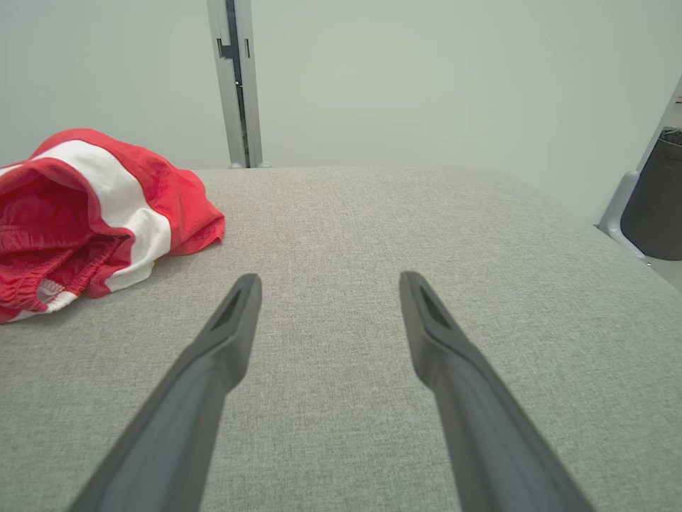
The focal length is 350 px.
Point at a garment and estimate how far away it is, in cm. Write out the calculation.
Location: (76, 212)
Opposite edges: (27, 159), (96, 297)
Size in the image = √((96 - 27)² + (297 - 159)²) = 154 px
Real size ≈ 10.2 cm
Distance = focal length × real size / size in the image = 350 × 10.2 / 154 = 23.2 cm
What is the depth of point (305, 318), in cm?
25.1
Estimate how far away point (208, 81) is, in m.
0.750
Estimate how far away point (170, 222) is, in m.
0.272
